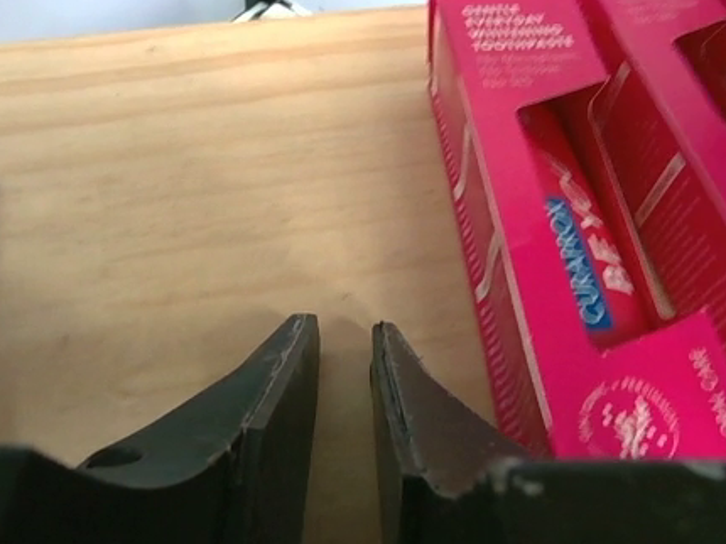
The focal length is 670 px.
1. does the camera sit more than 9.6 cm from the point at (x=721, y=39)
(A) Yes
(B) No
A
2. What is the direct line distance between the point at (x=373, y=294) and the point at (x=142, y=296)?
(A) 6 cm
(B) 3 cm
A
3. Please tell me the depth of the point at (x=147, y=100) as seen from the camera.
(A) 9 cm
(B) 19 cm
B
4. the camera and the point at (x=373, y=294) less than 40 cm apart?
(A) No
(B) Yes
B
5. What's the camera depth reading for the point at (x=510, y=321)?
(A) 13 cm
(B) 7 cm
A
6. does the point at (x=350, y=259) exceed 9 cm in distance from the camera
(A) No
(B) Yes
B
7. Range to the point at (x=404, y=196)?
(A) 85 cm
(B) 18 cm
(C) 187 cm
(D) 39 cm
B
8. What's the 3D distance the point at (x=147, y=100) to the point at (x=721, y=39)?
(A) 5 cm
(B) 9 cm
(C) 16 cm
C
